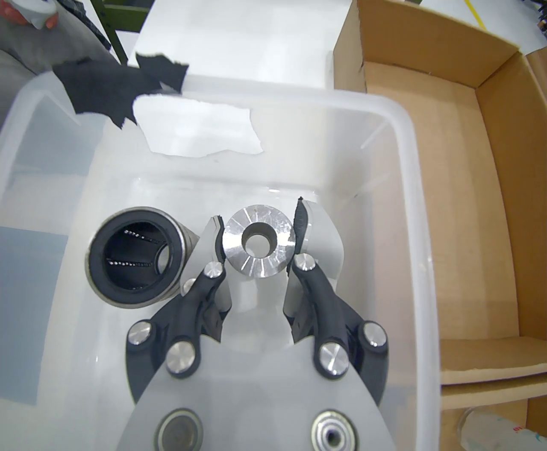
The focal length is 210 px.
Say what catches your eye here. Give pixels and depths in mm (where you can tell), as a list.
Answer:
- metal ring (258, 241)
- bearing (132, 255): 131 mm

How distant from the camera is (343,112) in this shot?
10.7 cm

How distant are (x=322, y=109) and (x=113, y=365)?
0.231 metres

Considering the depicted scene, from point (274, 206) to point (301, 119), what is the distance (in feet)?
0.295

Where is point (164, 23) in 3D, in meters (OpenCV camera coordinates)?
(-0.130, -0.248, 0.241)

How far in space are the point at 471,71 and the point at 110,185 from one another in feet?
1.434

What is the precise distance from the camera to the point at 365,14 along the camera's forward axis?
0.196 m

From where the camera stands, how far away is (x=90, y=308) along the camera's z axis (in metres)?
0.157

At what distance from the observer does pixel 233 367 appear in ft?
0.182

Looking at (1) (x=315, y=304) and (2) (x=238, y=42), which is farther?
(2) (x=238, y=42)

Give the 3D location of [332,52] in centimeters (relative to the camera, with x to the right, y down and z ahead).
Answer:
(8.3, -21.1, 24.8)

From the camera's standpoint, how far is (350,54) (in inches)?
7.22

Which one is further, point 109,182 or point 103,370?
point 109,182

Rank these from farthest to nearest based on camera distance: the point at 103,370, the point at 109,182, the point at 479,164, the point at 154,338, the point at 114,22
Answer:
the point at 114,22 > the point at 479,164 > the point at 109,182 > the point at 103,370 > the point at 154,338

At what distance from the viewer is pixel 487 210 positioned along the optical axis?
20.5 centimetres

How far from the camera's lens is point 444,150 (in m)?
0.219

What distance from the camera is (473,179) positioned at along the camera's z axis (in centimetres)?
21.3
